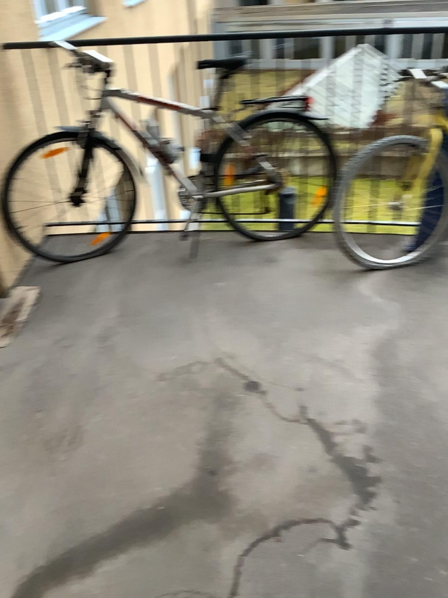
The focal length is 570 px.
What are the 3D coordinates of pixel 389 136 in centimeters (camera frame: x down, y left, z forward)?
(-75, -77, 264)

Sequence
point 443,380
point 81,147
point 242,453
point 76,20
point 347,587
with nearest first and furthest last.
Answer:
point 347,587
point 242,453
point 443,380
point 81,147
point 76,20

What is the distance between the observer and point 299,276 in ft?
9.13

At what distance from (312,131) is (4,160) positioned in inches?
60.4

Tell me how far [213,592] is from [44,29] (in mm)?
3078

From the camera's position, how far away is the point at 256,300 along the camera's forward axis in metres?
2.61

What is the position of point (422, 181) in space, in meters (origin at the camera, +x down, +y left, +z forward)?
(-0.56, -0.95, 2.72)

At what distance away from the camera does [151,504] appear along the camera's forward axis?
1665 millimetres

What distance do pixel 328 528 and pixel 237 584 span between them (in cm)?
30

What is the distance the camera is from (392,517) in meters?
1.56

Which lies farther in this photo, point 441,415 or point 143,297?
point 143,297

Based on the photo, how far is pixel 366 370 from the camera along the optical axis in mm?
2127

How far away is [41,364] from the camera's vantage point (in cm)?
229

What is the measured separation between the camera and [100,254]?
3.13 meters

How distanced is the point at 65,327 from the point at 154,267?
2.05 feet

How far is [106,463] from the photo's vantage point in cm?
181

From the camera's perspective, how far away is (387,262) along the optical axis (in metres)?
2.81

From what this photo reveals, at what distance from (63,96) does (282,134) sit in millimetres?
1419

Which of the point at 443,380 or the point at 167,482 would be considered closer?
the point at 167,482

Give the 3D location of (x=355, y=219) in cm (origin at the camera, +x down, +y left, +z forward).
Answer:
(-42, -70, 301)

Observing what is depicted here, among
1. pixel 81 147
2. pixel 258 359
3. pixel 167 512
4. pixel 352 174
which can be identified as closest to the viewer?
pixel 167 512

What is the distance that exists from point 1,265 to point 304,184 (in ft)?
5.21
